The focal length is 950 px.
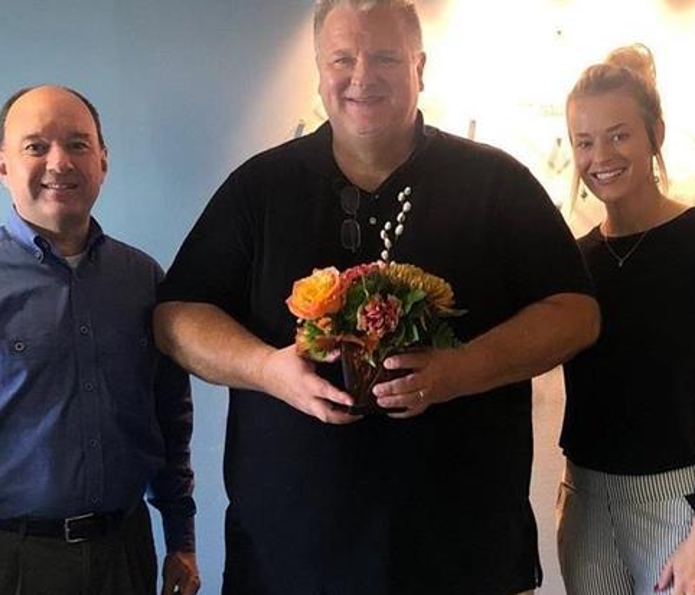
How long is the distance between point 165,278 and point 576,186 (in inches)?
31.8

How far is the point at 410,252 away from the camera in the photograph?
1.49 meters

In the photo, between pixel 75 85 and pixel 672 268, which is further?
pixel 75 85

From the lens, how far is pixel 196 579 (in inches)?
74.1

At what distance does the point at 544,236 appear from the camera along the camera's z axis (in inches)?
60.5

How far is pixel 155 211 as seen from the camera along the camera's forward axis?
2.38m

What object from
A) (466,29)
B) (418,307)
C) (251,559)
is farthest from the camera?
(466,29)

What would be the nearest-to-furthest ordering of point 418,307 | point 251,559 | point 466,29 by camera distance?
point 418,307 → point 251,559 → point 466,29

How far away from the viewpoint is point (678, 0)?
7.69 feet

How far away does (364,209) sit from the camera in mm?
1529

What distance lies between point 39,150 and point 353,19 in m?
0.59

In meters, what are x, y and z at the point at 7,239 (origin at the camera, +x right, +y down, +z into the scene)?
(-0.59, -0.10, 1.64)

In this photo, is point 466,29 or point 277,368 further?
point 466,29

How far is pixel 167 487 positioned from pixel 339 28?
939mm

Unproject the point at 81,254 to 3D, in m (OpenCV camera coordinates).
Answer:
(-0.48, -0.08, 1.68)

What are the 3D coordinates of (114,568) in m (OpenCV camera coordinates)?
(-0.41, 0.47, 1.63)

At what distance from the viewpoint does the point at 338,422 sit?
4.39ft

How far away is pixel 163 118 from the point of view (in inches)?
92.8

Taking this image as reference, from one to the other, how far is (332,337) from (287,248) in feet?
1.05

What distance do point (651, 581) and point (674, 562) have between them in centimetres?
7

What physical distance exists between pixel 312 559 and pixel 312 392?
0.33 m

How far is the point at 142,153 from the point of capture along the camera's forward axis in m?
2.36

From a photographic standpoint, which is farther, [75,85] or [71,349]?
[75,85]
